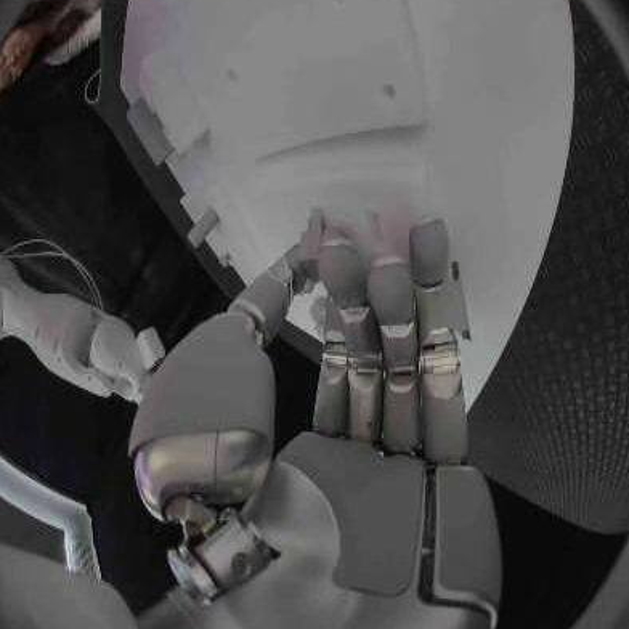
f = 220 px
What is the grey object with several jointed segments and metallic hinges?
It is a robotic hand.

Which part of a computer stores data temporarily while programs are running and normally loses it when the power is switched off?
Random-access memory (RAM)

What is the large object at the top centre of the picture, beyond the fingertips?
It is a smooth white panel or board.

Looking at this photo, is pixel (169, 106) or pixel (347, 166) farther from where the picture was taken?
pixel (169, 106)

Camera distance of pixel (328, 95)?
approximately 6.9 cm

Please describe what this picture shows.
A grey, jointed robotic hand reaches over a large white surface, with dark material and a perforated or textured dark surface around it.

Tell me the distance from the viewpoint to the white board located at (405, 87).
approximately 5.3 cm

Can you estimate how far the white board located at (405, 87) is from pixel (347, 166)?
approximately 4.5 cm

